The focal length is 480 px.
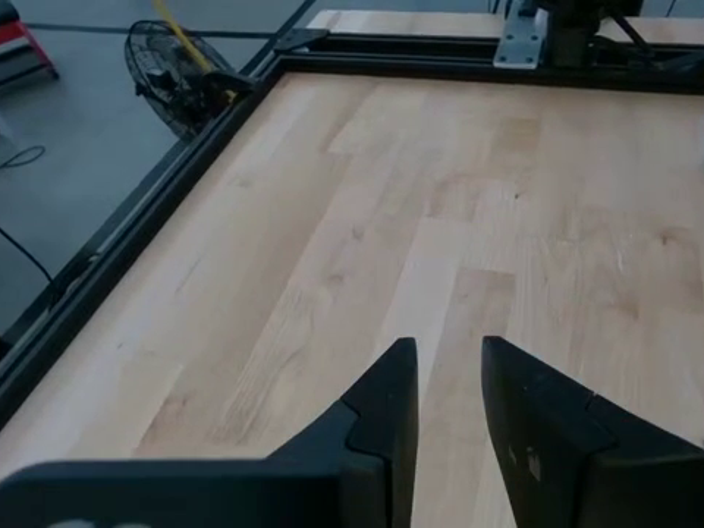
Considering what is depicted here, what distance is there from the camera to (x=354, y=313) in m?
0.383

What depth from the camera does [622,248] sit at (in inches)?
14.69

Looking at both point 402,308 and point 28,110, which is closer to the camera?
point 402,308

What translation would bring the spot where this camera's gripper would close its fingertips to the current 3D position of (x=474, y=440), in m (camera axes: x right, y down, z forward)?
(0.058, 0.095, 0.193)

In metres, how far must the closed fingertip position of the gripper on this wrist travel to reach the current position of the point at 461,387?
0.234

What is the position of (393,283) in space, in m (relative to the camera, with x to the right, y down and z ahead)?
(0.036, 0.016, 0.394)

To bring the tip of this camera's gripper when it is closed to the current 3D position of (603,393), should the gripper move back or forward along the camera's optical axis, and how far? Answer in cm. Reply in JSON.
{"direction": "forward", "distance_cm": 19.4}

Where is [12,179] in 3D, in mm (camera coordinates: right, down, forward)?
(-1520, -380, 2299)

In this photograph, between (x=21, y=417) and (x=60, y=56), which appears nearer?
(x=21, y=417)

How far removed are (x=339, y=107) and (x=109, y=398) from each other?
39.0 centimetres

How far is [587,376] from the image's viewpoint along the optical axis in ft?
1.024

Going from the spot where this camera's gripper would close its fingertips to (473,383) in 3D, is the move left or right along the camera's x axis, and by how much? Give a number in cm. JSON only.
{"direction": "right", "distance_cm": 6.4}

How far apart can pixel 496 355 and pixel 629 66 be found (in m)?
0.552

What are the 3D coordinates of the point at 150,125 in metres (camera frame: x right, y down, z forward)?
(-0.963, -0.669, 2.400)

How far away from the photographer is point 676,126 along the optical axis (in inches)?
17.85

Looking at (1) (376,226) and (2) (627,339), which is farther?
(1) (376,226)

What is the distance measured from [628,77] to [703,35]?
13.6cm

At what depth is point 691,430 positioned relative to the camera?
27.6 centimetres

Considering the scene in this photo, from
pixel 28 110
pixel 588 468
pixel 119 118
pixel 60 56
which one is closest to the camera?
pixel 588 468

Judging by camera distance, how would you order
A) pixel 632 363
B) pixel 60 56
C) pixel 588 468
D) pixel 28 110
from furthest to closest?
pixel 60 56, pixel 28 110, pixel 632 363, pixel 588 468

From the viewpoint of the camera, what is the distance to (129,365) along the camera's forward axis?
392 mm

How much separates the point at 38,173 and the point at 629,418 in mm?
2689

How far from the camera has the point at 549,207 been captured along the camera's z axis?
41.7 centimetres

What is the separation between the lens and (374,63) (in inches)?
23.75

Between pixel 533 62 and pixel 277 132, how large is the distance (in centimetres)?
30.9

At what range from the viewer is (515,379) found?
7.9 cm

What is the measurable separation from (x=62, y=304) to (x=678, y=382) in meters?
0.481
